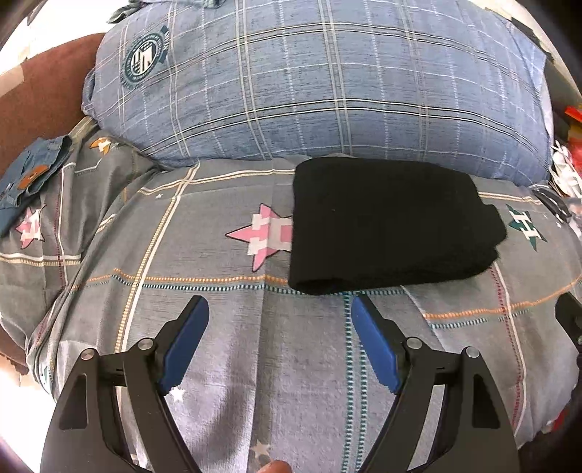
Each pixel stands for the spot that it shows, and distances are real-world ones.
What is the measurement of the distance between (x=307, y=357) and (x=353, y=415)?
0.060m

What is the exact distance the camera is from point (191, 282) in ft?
0.679

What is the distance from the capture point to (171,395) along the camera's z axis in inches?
5.22

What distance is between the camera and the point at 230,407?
12.8 centimetres

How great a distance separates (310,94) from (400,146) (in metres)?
0.185

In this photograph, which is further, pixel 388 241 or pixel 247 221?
pixel 247 221

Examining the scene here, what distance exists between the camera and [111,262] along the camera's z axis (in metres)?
0.241

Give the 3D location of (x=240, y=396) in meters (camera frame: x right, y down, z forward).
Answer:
(-0.030, 0.117, 0.134)

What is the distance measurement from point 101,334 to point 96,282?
89 millimetres

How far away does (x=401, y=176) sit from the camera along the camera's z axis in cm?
19.3

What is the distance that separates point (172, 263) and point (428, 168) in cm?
30.0

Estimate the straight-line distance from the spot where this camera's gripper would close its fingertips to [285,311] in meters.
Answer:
0.053

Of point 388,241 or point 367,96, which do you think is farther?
point 367,96

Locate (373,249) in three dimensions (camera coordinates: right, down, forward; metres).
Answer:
(0.065, 0.008, 0.149)

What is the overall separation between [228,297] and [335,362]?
106mm

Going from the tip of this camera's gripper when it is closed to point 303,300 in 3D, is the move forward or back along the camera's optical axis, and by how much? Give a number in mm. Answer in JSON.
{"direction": "forward", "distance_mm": 51}

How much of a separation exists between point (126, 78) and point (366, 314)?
2.017ft

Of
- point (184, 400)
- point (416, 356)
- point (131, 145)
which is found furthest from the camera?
point (131, 145)

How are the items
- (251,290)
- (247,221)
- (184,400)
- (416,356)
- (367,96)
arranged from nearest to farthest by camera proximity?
1. (416,356)
2. (184,400)
3. (251,290)
4. (247,221)
5. (367,96)

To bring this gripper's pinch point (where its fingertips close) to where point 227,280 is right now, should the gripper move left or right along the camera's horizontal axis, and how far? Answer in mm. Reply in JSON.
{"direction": "left", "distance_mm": 50}

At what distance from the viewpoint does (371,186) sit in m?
0.189

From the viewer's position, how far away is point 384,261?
14.2cm

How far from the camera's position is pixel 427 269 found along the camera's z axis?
0.462ft

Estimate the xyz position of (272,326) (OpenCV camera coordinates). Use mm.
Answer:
(-7, 71, 170)

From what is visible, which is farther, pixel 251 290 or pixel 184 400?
pixel 251 290

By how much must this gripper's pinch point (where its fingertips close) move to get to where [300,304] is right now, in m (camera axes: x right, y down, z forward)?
(0.016, 0.020, 0.049)

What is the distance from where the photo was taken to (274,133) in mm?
367
